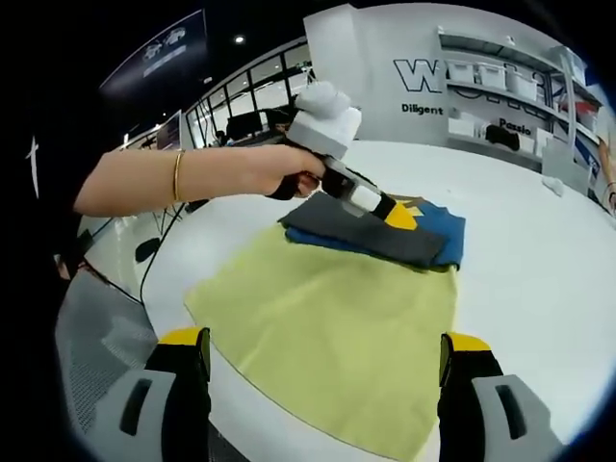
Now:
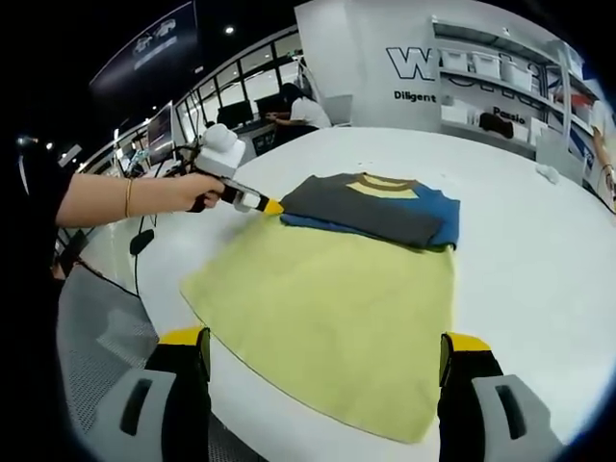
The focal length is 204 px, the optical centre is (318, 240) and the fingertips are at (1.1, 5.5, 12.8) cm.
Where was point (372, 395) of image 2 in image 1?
[369, 412]
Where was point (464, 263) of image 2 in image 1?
[467, 282]
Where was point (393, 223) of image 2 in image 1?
[397, 242]
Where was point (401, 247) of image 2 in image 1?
[405, 267]
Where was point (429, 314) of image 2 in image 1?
[430, 333]
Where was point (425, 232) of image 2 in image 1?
[429, 251]
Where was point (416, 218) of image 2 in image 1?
[420, 236]
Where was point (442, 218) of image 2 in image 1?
[446, 236]
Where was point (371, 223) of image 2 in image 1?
[375, 242]
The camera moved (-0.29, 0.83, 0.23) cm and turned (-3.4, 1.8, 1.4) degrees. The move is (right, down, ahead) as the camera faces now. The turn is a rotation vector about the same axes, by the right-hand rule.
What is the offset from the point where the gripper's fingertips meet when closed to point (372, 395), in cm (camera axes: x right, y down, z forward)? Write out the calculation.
Match in image 1: (369, 412)
Lens distortion: too large to triangulate
Depth by eye ≈ 13.8 cm
Right of the camera ≈ 4.7 cm
Down from the camera ≈ 13.8 cm
Offset = (right, down, depth) − fingertips = (4.7, 13.8, 13.8) − (1.1, 5.5, 12.8) = (3.6, 8.3, 1.0) cm
Between the fingers? no
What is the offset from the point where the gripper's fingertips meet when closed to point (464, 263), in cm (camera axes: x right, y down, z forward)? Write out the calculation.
Match in image 1: (467, 282)
Lens distortion: too large to triangulate
Depth by eye ≈ 22.6 cm
Right of the camera ≈ 19.9 cm
Down from the camera ≈ 3.1 cm
Offset = (right, down, depth) − fingertips = (19.9, 3.1, 22.6) − (1.1, 5.5, 12.8) = (18.8, -2.4, 9.8) cm
Between the fingers? no
